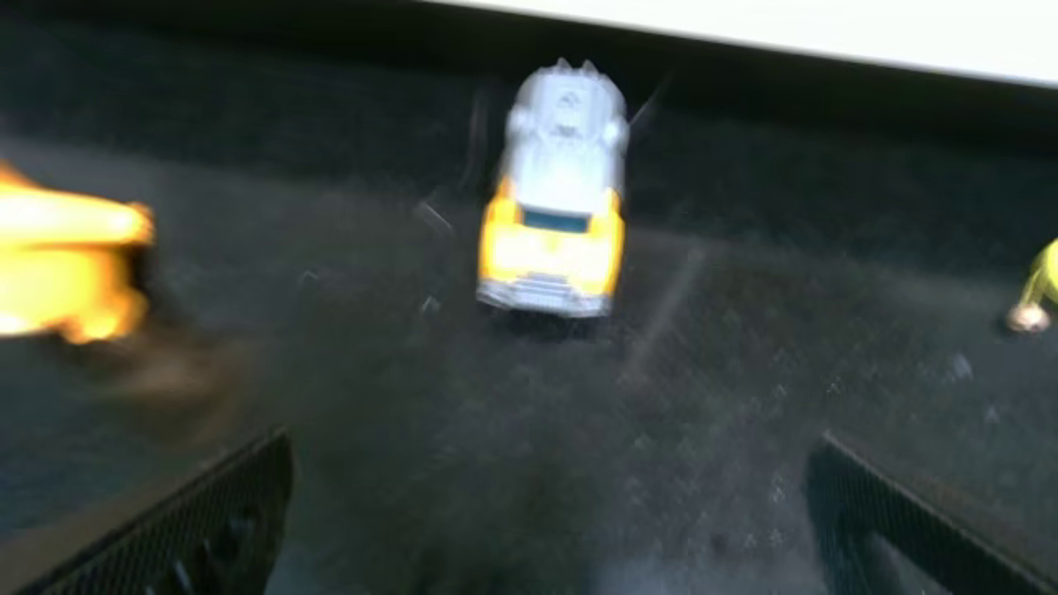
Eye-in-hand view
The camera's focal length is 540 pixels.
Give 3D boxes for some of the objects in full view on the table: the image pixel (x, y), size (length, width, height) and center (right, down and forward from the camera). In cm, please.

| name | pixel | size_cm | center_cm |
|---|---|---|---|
| yellow toy vehicle | [552, 235] | [9.8, 6.0, 7.5] | [1.2, -4.2, 25.1] |

